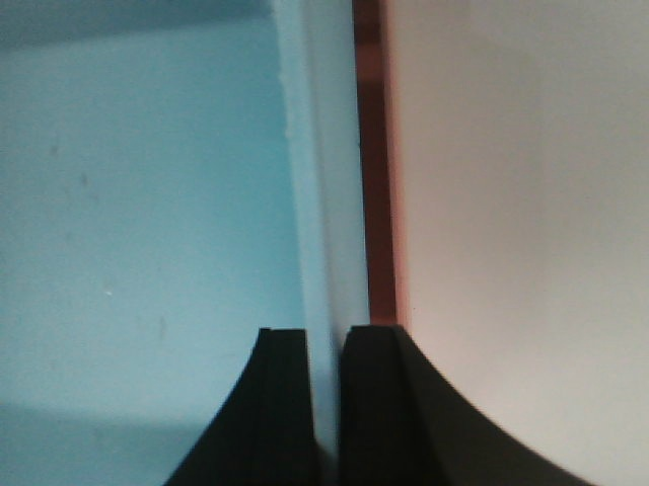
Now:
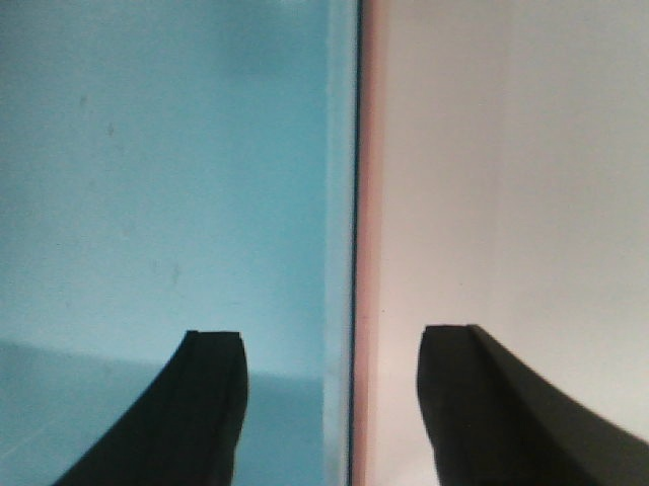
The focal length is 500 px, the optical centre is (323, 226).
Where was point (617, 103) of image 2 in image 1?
[598, 131]
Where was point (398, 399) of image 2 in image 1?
hidden
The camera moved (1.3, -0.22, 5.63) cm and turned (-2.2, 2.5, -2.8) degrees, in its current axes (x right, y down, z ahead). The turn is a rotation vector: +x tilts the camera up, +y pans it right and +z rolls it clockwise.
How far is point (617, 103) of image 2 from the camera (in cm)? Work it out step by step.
Match in image 1: (598, 131)
Lens distortion: small
Corrected for the turn = (598, 131) rotated by (2.2, -2.5, 2.8) degrees = (577, 126)
Disparity in x = 577 - 617 = -40 px
Pixels from centre = 577 - 323 = 254 px
Depth = (focal length × move right - pixels from centre × move ahead) / disparity = (500 × 1.3 - 254 × 5.63) / (-40) = (650 - 1430.02) / (-40) = -780.02 / (-40) = 19.5 cm
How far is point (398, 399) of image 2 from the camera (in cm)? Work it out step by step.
Match in image 1: hidden, so can't triangulate
Depth by eye ≈ 24.2 cm
